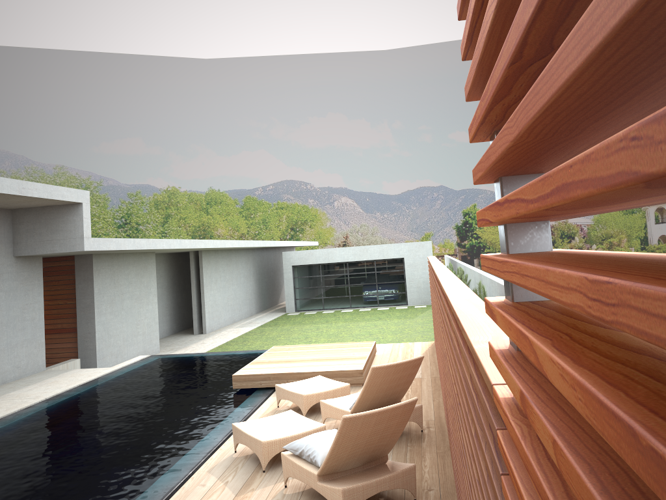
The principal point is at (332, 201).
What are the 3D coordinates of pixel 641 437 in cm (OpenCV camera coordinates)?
(18, 14, 33)

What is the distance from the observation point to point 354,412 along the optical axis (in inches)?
242

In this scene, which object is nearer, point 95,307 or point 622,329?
point 622,329

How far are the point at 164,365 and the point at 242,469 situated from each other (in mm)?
6435

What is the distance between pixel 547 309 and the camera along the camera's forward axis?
0.89m

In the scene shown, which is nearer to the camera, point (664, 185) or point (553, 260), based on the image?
point (664, 185)

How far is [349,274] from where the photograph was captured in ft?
85.4

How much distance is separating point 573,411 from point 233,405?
789 centimetres

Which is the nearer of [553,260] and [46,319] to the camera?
[553,260]

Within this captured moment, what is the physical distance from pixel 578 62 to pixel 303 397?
711 centimetres

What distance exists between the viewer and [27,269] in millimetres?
11528

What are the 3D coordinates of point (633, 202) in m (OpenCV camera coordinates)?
(0.28, 0.00, 0.54)

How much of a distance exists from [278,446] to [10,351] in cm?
777

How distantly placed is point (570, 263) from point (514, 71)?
0.25m

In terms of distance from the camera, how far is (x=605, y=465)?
497 millimetres

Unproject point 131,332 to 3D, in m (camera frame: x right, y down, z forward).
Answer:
(-5.38, 3.48, 15.32)

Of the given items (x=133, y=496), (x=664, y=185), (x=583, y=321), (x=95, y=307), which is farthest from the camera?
(x=95, y=307)

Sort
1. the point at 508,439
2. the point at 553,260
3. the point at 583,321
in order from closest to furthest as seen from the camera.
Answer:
the point at 553,260, the point at 583,321, the point at 508,439

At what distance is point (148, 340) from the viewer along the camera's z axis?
53.3 ft

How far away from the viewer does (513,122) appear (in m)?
0.65

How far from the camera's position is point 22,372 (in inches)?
438

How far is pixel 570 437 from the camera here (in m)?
0.57

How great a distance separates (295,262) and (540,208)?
85.2 feet
